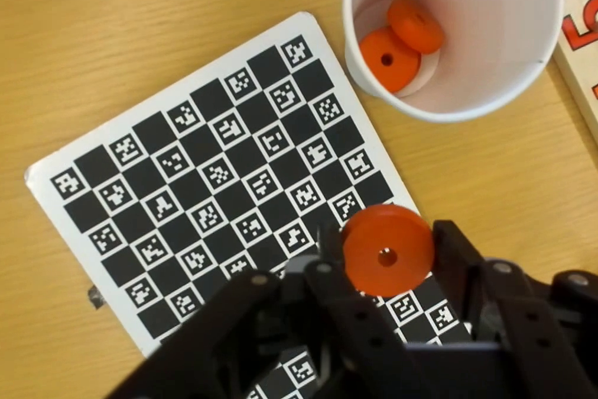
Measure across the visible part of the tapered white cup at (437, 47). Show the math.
Physical size ≈ 8.3 cm
Edges: (345, 47), (554, 47)
Size in pixels = 554 - 345 = 209 px
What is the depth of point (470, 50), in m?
0.230
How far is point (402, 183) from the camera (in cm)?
28.1
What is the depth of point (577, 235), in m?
0.299
